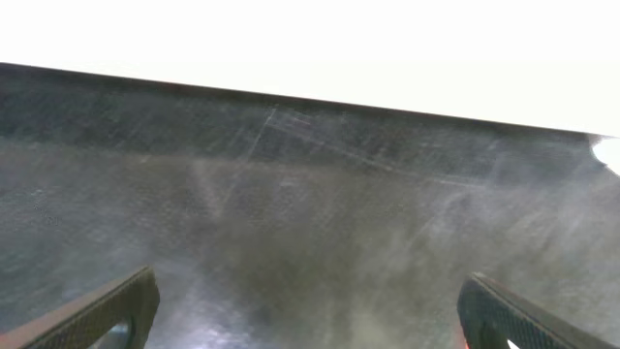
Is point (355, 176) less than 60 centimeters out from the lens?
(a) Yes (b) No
(a) Yes
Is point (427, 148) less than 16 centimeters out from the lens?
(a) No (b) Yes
(a) No
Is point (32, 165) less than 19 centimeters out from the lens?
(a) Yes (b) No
(b) No
